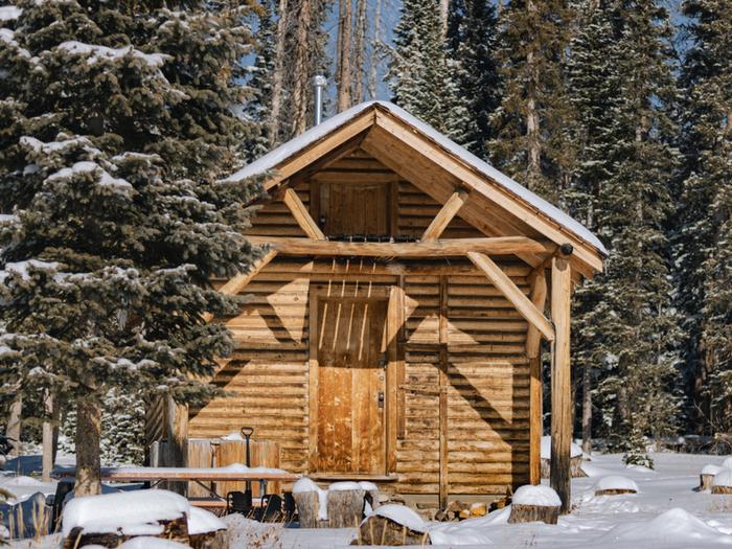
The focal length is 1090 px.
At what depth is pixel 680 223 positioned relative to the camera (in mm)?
41406

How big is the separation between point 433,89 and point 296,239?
29243 millimetres

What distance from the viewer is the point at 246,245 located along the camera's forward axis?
34.5 ft

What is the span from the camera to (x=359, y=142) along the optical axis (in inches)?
628

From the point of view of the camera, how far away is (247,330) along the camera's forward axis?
16094mm

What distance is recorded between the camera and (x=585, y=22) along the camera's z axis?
43188mm

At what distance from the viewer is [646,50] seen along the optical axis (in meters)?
37.8

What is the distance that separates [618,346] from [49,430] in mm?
17810

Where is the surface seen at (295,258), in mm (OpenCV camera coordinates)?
(-1028, -228, 15852)

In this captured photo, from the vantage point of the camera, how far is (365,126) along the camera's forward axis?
47.7 feet

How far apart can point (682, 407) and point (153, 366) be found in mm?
32712

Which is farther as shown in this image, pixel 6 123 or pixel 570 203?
pixel 570 203

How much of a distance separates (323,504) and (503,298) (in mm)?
5620

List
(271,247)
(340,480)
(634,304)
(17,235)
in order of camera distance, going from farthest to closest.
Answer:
(634,304)
(340,480)
(271,247)
(17,235)

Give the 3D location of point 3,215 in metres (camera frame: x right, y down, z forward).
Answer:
(-3.19, -0.52, 9.59)

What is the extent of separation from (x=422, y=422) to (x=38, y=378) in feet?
25.9

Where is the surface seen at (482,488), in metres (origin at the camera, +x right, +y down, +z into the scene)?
(1.72, 3.16, 16.05)

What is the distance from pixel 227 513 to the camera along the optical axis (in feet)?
41.5

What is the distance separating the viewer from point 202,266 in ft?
34.6

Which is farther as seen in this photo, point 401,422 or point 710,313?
point 710,313

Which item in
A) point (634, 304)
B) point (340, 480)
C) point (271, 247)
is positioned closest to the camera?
point (271, 247)

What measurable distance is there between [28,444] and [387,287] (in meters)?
30.1

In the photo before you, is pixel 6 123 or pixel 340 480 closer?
pixel 6 123
